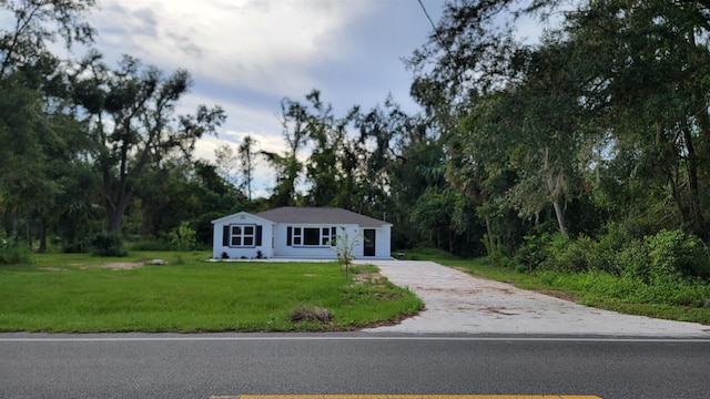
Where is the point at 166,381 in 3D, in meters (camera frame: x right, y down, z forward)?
(-1.78, 1.72, 4.89)

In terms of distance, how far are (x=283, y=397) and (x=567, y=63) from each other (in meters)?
8.35

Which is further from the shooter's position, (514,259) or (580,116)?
(514,259)

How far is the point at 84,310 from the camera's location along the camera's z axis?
958 cm

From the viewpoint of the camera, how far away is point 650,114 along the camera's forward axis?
9.84m

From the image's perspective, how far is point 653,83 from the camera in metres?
9.82

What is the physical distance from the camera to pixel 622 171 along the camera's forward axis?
15.8 meters

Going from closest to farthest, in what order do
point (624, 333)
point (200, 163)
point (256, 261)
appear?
point (624, 333)
point (256, 261)
point (200, 163)

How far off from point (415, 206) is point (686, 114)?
85.0 ft

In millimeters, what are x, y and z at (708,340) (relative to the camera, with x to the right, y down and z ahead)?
(5075, 2031, 7441)

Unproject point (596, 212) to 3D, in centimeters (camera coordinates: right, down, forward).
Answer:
(1031, 55, 2214)

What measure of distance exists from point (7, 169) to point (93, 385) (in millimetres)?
18213

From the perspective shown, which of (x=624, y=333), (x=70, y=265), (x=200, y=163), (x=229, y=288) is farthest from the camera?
(x=200, y=163)

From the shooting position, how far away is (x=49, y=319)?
8508 mm

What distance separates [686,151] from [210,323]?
1411 cm

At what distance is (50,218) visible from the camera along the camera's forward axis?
36375 millimetres

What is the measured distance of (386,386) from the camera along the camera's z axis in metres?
4.79

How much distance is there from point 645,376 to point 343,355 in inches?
126

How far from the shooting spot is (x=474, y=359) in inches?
233

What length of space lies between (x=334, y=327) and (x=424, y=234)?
30.2m

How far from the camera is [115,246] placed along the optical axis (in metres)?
31.5

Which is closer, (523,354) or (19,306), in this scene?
(523,354)

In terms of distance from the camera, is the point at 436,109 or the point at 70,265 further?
the point at 70,265
